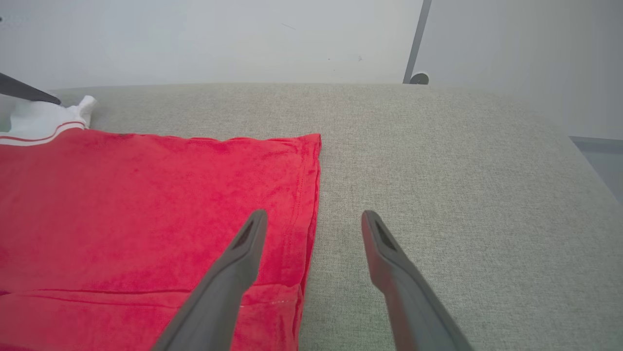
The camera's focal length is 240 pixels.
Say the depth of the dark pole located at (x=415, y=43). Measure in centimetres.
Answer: 49.3
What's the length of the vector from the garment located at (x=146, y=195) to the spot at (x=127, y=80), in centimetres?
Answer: 51.1
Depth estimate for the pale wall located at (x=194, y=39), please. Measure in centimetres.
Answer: 49.4
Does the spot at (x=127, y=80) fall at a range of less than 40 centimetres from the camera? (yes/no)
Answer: no
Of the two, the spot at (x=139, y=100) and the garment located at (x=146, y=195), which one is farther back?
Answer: spot at (x=139, y=100)
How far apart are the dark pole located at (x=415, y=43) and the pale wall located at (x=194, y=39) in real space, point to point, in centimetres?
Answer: 45.6
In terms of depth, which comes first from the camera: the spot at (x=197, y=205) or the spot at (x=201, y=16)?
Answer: spot at (x=197, y=205)
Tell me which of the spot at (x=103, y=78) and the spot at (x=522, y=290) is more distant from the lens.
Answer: spot at (x=103, y=78)
